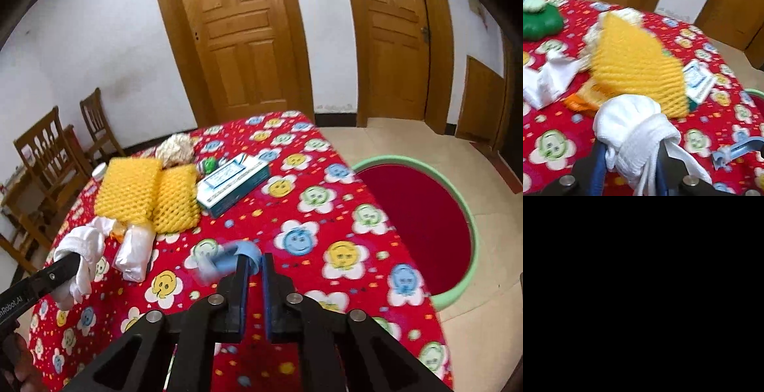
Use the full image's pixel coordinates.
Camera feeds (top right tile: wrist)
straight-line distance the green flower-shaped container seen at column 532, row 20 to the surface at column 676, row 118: 0.231 m
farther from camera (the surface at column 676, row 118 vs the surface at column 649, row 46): the surface at column 676, row 118
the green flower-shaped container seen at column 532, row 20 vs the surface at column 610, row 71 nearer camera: the surface at column 610, row 71
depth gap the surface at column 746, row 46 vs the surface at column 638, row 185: 2.017 m
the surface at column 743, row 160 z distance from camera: 0.240 m
